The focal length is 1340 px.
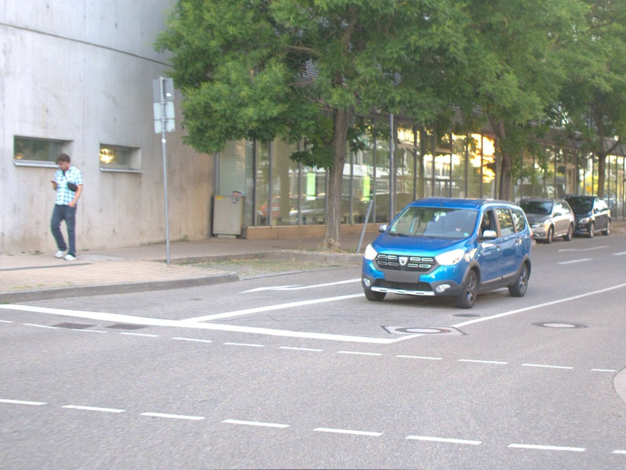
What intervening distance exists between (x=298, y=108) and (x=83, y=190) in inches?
248

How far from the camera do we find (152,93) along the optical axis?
2954cm

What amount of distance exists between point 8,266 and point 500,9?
517 inches

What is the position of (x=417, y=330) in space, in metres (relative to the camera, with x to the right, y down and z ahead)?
(1.40, 1.27, 17.95)

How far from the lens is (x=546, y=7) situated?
91.3 feet

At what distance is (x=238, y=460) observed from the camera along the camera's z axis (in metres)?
8.57

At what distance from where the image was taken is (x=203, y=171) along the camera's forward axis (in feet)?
109

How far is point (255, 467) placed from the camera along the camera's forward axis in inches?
327

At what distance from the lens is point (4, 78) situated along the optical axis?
78.7 ft

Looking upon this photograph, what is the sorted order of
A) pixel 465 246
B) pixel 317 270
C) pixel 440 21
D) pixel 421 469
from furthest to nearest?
pixel 317 270 > pixel 440 21 > pixel 465 246 > pixel 421 469

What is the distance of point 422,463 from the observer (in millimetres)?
8576

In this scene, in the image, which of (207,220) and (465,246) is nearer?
(465,246)

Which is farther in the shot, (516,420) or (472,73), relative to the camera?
(472,73)

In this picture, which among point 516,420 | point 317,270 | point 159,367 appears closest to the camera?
point 516,420

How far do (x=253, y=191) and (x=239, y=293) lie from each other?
44.3 ft

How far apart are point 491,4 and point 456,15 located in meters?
3.33

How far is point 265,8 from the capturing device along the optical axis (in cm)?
2853

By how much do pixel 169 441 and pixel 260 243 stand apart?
26148mm

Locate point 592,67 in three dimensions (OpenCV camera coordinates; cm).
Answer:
(800, -475, 3837)

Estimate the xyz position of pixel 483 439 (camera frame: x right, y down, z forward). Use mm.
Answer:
(1217, 1448, 9594)

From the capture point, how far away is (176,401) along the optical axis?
11252mm

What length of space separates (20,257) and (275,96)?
605 centimetres

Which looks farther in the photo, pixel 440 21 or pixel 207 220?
pixel 207 220
